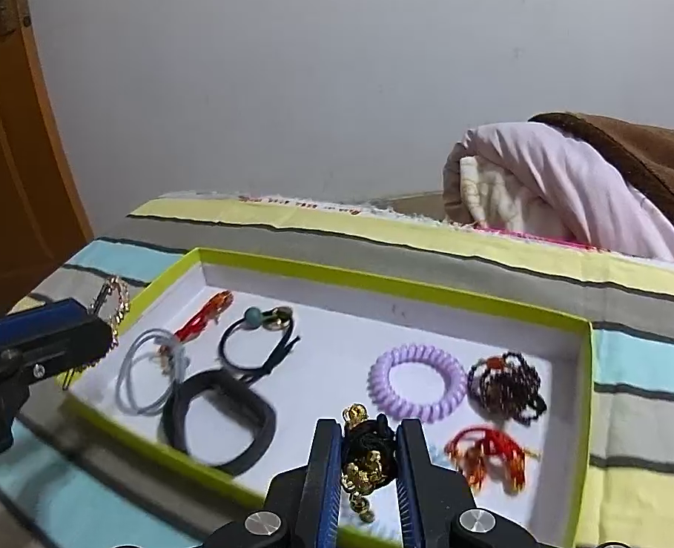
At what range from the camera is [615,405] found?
207 mm

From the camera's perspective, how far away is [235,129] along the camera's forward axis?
121.7 cm

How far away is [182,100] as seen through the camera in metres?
1.148

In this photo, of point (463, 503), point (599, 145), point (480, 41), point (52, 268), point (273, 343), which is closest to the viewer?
point (463, 503)

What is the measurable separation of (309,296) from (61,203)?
2.942 ft

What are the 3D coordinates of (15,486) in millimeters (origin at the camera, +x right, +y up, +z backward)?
(-197, -120, -202)

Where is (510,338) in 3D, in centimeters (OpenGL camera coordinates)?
(10.1, -3.7, -25.2)

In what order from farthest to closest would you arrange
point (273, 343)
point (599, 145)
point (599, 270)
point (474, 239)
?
point (599, 145) > point (474, 239) > point (599, 270) > point (273, 343)

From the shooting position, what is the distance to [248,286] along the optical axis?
325mm

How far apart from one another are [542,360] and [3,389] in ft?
0.864

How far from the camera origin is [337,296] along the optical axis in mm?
296

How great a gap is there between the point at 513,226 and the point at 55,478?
539mm

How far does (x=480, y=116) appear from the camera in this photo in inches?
49.09

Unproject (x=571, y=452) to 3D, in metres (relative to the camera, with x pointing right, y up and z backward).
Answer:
(0.109, -0.082, -0.181)

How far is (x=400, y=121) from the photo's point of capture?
124.6 centimetres

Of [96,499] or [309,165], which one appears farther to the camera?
[309,165]

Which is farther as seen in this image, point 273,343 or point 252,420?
point 273,343

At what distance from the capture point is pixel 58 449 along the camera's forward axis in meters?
0.225

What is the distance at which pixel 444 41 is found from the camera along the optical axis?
3.657 feet

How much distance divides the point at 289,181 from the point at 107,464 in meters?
1.169

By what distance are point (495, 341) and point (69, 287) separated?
0.363 meters

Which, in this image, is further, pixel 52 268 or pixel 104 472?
pixel 52 268

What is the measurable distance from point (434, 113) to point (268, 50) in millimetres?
496
